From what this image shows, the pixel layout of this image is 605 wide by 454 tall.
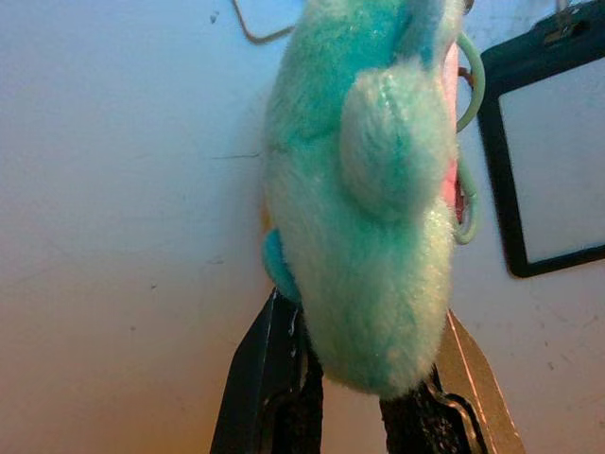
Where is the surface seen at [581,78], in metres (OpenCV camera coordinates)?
(0.101, -0.054, 0.140)

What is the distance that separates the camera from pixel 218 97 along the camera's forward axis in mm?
130

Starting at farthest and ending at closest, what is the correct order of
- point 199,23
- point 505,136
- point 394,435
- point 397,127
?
1. point 505,136
2. point 199,23
3. point 394,435
4. point 397,127

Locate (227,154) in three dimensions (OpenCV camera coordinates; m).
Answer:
(-0.028, -0.025, 0.138)

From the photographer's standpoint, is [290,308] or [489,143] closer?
[290,308]

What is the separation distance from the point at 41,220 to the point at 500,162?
17.2cm

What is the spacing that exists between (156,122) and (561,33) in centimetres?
14.5

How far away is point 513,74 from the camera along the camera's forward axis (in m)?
0.14

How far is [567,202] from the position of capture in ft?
0.52

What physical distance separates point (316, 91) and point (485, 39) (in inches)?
4.11

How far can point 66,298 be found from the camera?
14.9 centimetres

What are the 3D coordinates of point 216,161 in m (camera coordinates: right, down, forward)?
(-0.032, -0.023, 0.138)

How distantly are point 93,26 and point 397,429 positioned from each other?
138 millimetres

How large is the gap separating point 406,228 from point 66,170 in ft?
0.41

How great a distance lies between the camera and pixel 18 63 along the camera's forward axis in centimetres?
11.9

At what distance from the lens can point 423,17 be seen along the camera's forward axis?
0.189 feet

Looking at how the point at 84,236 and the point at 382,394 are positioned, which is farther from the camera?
the point at 84,236

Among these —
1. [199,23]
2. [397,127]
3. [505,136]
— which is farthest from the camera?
[505,136]

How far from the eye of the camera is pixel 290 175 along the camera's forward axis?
0.06m

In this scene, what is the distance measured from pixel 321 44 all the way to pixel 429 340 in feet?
0.16

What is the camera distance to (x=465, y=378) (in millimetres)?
68

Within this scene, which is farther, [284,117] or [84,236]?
[84,236]

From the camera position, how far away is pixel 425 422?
65mm
